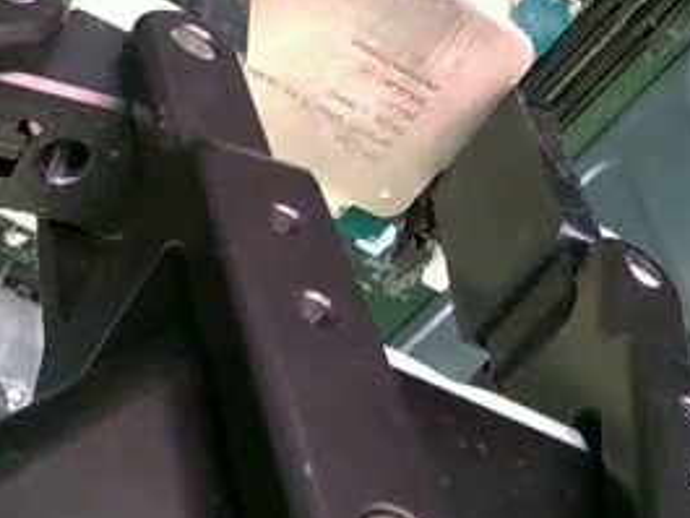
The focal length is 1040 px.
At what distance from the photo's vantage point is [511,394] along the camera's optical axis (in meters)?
0.123

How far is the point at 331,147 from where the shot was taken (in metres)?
0.154

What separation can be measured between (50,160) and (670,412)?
2.50 inches

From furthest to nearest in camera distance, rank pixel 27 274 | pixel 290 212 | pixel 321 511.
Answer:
pixel 27 274 → pixel 290 212 → pixel 321 511

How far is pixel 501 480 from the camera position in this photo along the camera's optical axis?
0.086 m

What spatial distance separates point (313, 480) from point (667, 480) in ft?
0.116

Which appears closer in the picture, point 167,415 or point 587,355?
point 167,415

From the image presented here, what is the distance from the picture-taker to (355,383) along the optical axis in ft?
0.245

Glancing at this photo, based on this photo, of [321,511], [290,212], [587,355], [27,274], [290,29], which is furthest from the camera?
[27,274]

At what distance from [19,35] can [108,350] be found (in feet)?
0.103

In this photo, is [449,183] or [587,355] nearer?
[587,355]

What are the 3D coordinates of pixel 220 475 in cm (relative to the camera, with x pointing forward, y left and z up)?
(7.1, 0.8, -1.4)

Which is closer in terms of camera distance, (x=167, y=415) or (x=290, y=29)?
(x=167, y=415)

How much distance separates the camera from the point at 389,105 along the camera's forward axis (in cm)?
15.0

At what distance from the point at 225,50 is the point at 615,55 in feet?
0.503

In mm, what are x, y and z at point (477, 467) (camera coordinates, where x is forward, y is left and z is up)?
(86, -10, -16)

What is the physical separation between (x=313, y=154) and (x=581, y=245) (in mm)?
44

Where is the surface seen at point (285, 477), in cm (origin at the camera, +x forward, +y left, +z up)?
(6.6, 0.4, -1.3)

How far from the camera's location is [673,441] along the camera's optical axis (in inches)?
3.62

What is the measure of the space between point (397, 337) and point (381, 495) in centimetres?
23.3

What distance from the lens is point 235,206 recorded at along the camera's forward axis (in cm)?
8.4

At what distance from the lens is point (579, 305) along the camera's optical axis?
0.120 metres

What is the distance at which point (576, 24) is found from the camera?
238 millimetres
